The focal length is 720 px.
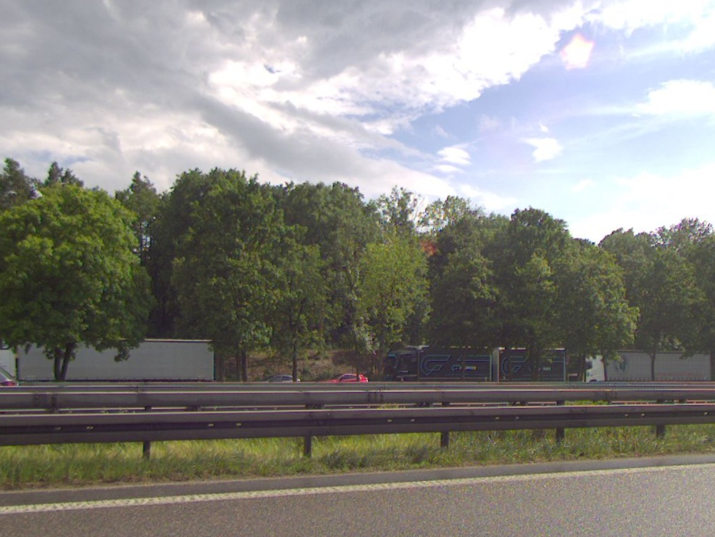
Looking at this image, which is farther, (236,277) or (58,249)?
(236,277)

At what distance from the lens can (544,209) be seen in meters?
50.2

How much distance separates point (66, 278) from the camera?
33396 millimetres

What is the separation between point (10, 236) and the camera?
107ft

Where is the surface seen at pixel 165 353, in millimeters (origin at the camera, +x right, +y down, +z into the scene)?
(-14352, 6111, 53165)

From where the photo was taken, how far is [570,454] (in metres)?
9.69

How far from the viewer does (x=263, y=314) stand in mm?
47551

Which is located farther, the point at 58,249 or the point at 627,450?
the point at 58,249

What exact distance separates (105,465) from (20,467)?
825 millimetres

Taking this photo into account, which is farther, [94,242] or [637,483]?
[94,242]

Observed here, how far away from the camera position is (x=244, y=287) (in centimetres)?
3732

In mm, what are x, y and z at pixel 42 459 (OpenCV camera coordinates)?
(-3362, 1947, 7450)

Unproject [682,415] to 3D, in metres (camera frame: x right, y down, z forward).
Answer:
(5.03, 2.19, 11.13)

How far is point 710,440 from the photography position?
11034mm

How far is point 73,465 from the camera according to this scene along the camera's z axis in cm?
728

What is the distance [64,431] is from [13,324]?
27.4 metres

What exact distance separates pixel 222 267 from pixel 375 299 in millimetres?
8715

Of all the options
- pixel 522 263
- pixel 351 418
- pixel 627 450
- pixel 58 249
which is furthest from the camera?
pixel 522 263

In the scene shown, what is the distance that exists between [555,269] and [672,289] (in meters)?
11.1

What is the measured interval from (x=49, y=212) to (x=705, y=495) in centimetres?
3195

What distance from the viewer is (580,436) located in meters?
10.3

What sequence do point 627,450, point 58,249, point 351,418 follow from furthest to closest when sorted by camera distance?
1. point 58,249
2. point 627,450
3. point 351,418

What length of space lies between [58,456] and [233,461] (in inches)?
73.6
